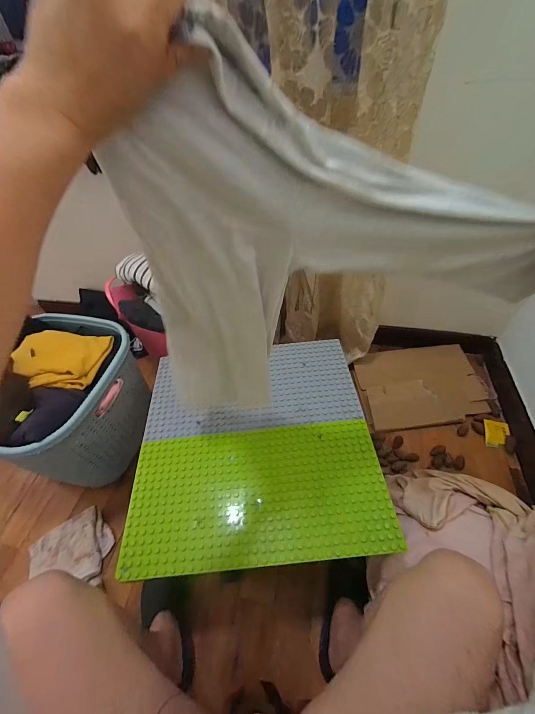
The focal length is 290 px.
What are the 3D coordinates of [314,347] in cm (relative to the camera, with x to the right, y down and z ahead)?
(13.3, -2.5, 82.7)

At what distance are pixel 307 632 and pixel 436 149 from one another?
57.46 inches

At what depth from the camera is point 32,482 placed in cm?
91.7

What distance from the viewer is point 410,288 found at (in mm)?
1012

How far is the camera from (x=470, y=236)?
0.402 meters

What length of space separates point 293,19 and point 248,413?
0.745 m

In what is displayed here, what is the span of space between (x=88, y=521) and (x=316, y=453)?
66.5cm

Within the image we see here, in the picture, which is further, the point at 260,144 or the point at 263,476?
the point at 263,476

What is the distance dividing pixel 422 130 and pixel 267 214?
1.080 meters

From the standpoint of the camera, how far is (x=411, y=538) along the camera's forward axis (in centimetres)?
66.3

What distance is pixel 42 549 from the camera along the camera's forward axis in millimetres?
779

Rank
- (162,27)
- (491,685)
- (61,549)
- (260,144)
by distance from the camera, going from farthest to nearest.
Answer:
(61,549) → (491,685) → (260,144) → (162,27)

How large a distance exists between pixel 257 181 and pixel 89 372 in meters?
0.644

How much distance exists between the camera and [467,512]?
2.063 ft

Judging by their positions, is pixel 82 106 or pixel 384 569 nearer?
pixel 82 106

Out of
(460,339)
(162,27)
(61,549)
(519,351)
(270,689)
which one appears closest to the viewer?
(162,27)

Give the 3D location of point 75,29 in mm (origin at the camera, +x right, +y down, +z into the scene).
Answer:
(-114, -195, 175)

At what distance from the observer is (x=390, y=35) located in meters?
0.502

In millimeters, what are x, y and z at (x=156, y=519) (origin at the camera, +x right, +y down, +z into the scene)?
(-213, 313, 566)

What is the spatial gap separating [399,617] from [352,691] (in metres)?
0.108

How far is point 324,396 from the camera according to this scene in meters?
0.715

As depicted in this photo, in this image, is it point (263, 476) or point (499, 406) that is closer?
point (263, 476)

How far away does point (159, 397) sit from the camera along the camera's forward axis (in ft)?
2.433
